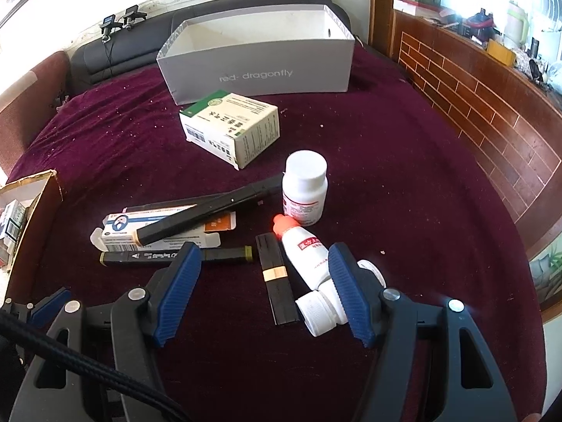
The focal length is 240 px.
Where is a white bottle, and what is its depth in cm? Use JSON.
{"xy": [304, 181], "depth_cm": 16.5}
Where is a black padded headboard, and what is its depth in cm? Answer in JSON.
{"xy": [97, 62], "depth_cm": 107.9}
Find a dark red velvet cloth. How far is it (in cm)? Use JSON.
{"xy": [412, 204], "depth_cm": 20.3}
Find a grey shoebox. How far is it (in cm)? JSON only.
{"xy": [270, 49], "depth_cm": 28.4}
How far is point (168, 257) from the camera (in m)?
0.18
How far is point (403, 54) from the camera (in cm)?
91.8
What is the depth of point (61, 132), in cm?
39.2
